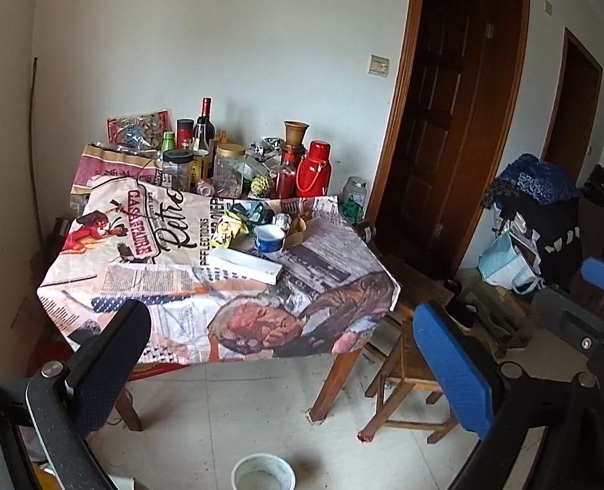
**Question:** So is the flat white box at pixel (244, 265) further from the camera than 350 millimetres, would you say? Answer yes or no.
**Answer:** yes

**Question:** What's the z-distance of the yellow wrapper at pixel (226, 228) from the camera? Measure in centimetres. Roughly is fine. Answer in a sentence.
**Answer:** Seen from the camera, the yellow wrapper at pixel (226, 228) lies at a depth of 73 centimetres.

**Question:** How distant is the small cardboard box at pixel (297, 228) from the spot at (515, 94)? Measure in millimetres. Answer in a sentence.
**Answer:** The Euclidean distance from the spot at (515, 94) to the small cardboard box at pixel (297, 228) measures 1628 millimetres.

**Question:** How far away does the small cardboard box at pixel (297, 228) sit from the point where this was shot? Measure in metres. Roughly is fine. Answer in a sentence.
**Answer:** The depth of the small cardboard box at pixel (297, 228) is 0.83 metres.

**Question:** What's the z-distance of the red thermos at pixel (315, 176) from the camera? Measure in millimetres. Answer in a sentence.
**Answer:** The range from the camera to the red thermos at pixel (315, 176) is 965 millimetres.

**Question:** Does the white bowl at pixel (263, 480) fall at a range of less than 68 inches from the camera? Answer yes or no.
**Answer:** yes

